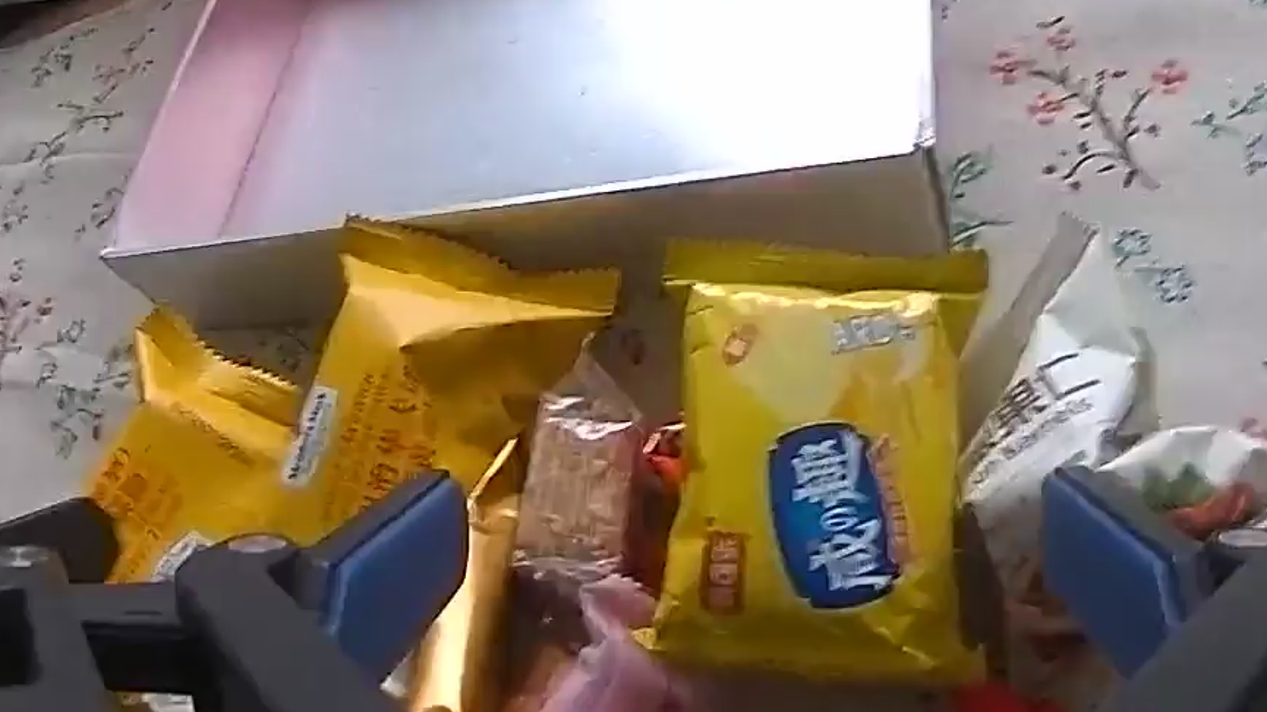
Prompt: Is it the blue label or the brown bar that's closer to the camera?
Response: the blue label

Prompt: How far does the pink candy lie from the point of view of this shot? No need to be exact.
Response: 8 inches

